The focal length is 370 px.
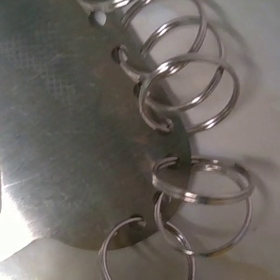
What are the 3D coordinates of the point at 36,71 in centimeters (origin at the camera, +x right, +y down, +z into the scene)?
(-2.5, -1.7, 9.2)

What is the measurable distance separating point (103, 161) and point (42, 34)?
1.35 inches

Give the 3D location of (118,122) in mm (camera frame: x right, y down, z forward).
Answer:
(-5, -4, 92)

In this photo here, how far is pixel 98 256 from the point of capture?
0.298ft

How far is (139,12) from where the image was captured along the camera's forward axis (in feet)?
0.304

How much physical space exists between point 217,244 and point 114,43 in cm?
5.6

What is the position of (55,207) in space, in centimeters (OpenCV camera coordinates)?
(-2.0, 1.7, 9.1)

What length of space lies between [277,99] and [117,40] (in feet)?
0.139

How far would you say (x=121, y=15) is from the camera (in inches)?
3.65

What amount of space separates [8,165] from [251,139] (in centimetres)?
6.0

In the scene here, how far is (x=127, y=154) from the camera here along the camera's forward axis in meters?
0.092

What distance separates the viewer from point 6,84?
0.092 m

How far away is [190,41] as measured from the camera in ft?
0.303

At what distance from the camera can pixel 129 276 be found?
0.091 meters

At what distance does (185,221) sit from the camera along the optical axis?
9.1cm

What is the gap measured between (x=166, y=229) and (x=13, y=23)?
63mm

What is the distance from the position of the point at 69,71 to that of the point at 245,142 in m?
0.047

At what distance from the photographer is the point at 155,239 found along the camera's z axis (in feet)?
0.299
